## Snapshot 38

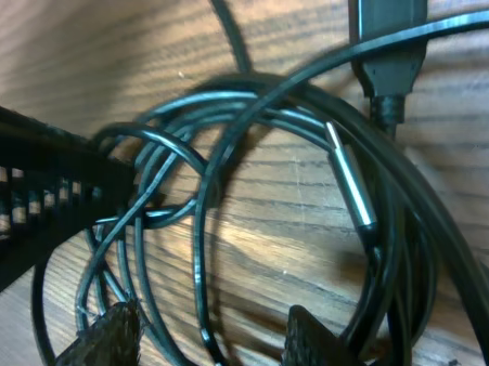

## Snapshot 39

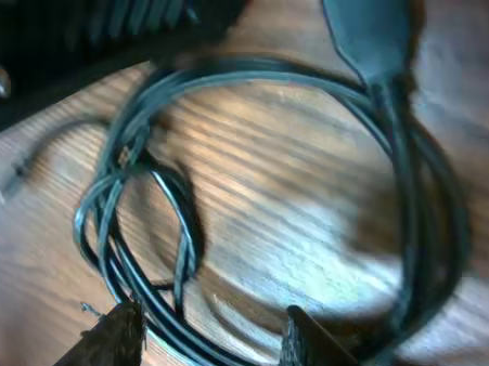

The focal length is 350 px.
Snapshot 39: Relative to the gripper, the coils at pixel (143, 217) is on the left.
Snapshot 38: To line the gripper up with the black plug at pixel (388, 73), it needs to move 0.04 meters right.
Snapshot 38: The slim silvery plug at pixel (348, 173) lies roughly 0.06 meters from the fingertips.
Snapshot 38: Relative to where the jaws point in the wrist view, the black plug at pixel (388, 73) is 0.06 meters up.
